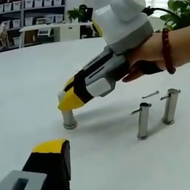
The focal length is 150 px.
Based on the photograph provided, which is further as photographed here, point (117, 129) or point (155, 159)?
point (117, 129)

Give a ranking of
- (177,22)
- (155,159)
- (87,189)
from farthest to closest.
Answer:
(177,22) → (155,159) → (87,189)

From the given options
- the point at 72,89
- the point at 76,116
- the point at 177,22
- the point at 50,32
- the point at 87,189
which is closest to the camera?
the point at 87,189

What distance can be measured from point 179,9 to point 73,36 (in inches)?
96.58

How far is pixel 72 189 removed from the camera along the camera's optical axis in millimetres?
173

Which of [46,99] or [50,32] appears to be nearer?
[46,99]

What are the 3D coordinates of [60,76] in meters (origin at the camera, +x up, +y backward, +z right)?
(0.056, -0.491, -0.115)

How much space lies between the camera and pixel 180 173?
0.547 feet

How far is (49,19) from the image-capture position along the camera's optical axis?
15.324ft

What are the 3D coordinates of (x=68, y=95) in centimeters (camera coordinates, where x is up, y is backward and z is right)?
(-0.2, -23.2, -4.1)

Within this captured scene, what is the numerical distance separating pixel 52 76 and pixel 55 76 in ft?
0.043

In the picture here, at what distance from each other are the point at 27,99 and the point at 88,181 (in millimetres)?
263

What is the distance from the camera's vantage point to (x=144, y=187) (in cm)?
16.3

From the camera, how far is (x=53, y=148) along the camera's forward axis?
0.104m

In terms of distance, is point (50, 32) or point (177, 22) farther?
point (50, 32)

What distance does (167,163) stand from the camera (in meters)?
0.188

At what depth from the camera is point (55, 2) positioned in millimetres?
4493

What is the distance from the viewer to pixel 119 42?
7.35 inches

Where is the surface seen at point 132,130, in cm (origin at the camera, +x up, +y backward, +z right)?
(-6.3, -25.8, 6.3)

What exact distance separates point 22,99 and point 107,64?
27.2cm

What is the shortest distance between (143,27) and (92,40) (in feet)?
3.036

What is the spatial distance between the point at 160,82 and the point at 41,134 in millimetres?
342

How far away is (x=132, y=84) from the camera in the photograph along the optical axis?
1.352 ft
